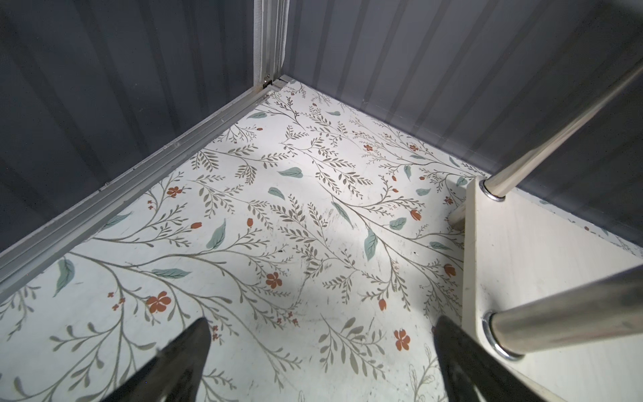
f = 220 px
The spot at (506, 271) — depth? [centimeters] 19.7 centimeters
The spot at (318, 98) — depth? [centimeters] 41.9 centimeters
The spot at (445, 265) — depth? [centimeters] 26.7 centimeters
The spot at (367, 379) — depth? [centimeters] 18.2 centimeters
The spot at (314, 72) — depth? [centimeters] 46.4 centimeters
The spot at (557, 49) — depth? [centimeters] 31.1 centimeters
